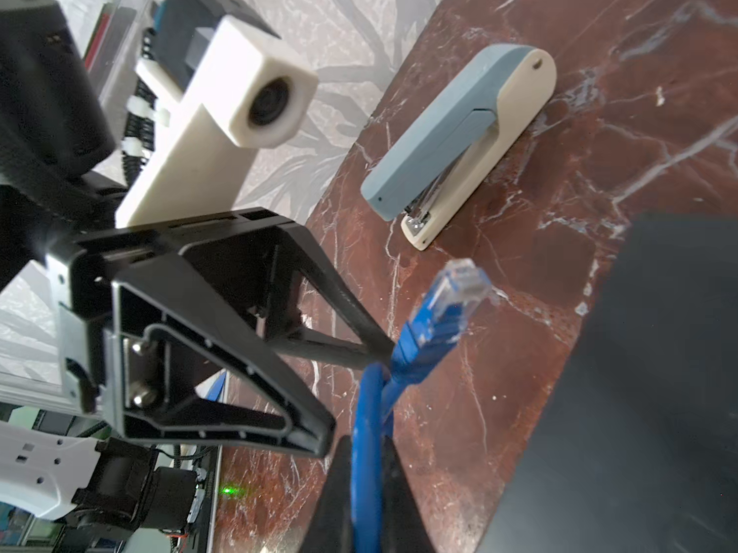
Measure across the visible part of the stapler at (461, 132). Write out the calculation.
Real span ≈ 6.4 cm
Endpoints: (428, 105), (496, 162)
Span in the image = √((496 - 428)² + (162 - 105)²) = 89 px
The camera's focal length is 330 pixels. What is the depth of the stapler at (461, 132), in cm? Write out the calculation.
Distance from the camera = focal length × real span / span in the image = 330 × 6.4 / 89 = 23.7 cm
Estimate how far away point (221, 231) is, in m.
0.143
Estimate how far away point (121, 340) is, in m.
0.109
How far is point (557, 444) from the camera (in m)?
0.127
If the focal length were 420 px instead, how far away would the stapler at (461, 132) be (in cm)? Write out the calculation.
Distance from the camera = focal length × real span / span in the image = 420 × 6.4 / 89 = 30.2 cm
